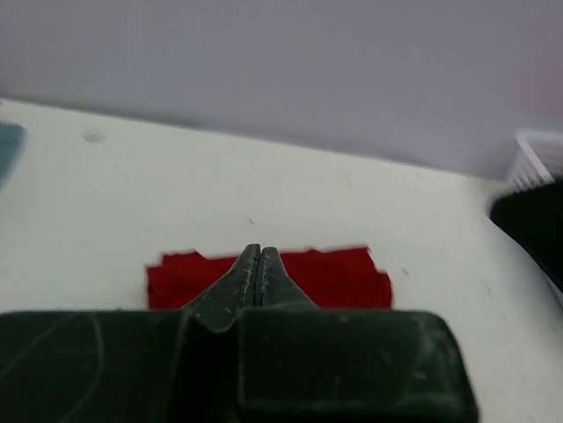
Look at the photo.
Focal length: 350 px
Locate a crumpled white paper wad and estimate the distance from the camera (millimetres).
Not in frame.
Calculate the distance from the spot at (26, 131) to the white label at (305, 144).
Can't see any white label.
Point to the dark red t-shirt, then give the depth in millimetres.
(339, 276), 399 millimetres
